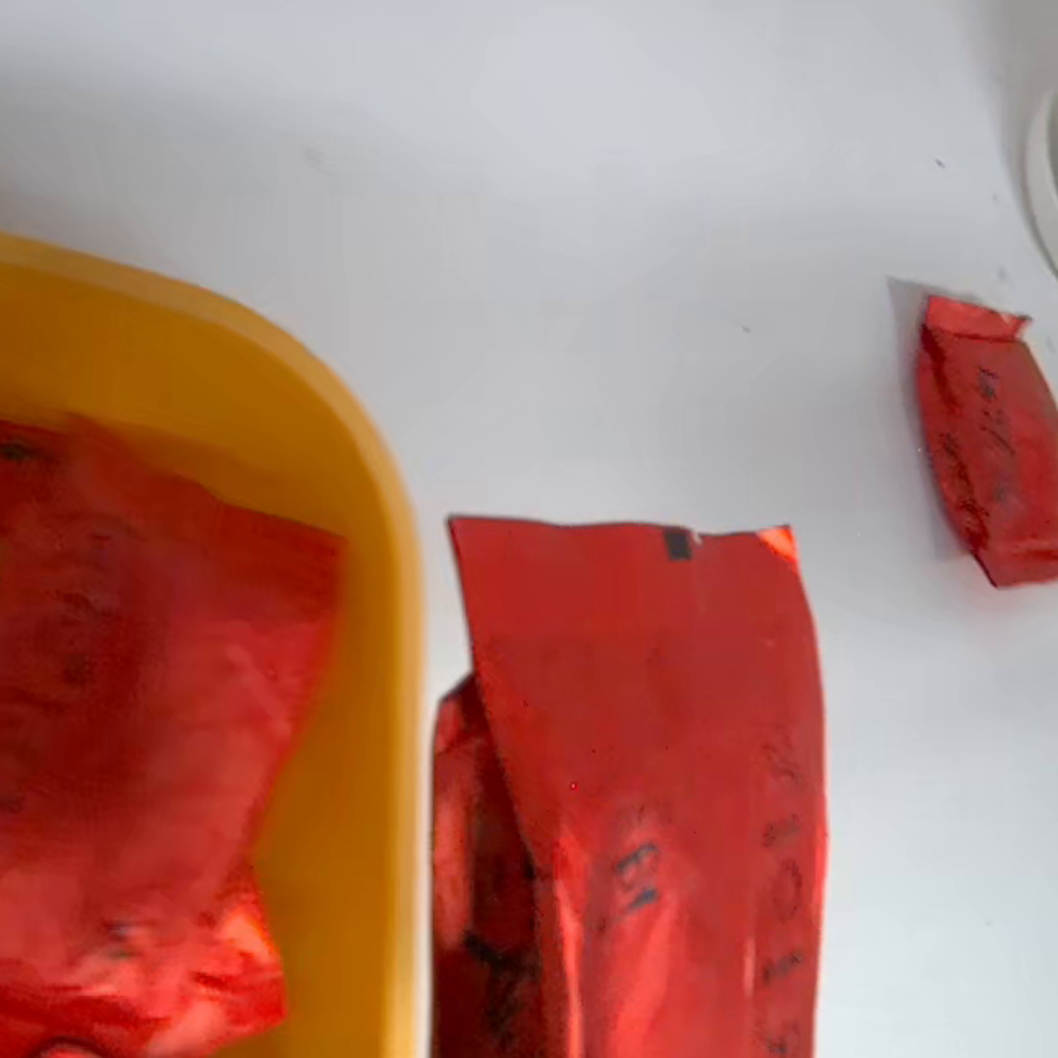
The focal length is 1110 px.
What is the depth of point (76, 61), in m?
0.268
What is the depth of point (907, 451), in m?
0.394
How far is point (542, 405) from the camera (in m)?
0.315
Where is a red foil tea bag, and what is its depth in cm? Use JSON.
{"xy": [991, 422], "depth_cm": 38.7}
